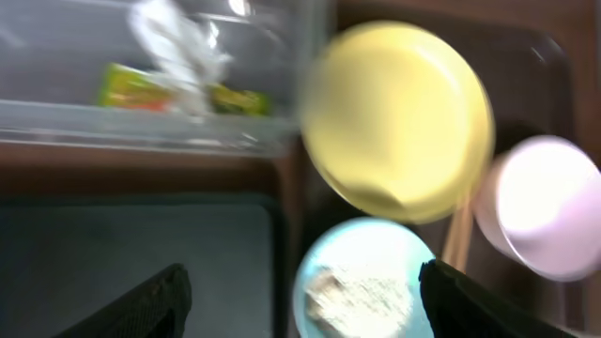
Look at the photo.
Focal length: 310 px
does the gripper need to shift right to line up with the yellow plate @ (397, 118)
yes
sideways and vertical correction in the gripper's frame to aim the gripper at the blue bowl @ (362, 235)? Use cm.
5.0 centimeters right, 9.0 centimeters down
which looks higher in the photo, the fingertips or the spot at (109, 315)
the fingertips
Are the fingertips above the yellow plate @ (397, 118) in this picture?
no
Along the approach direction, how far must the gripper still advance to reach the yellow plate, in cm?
22.1 centimeters
